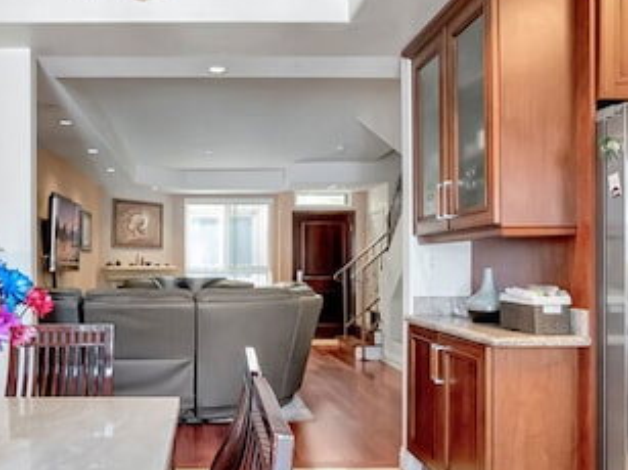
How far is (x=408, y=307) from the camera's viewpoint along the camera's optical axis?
3.54 m

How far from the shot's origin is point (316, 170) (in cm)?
914

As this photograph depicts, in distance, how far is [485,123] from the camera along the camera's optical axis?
9.13ft

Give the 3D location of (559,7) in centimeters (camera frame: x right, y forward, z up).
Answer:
(96, 278, 90)

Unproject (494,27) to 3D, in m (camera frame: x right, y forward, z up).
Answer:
(0.70, 2.74, 0.83)

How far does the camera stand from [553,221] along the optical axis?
8.88 ft

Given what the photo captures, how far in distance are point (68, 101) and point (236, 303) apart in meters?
2.04

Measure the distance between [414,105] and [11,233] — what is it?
242 cm

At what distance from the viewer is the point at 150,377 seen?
14.0ft

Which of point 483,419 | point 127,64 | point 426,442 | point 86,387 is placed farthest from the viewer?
point 127,64

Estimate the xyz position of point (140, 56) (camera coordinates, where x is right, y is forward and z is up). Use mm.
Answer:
(-1042, 3614, 1052)

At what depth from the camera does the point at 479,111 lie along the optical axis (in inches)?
113

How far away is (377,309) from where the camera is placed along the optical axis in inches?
341

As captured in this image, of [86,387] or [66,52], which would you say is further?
[66,52]

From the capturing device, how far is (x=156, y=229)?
397 inches

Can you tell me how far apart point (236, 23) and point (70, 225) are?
14.6 ft

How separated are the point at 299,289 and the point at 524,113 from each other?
272 centimetres

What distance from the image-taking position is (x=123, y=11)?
121 inches

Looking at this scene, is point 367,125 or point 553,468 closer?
point 553,468

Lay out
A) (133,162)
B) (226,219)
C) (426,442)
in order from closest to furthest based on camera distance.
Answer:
(426,442), (133,162), (226,219)

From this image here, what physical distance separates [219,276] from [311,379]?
13.7 feet

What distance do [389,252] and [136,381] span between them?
13.2ft

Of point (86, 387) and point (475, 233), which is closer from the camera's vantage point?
point (86, 387)
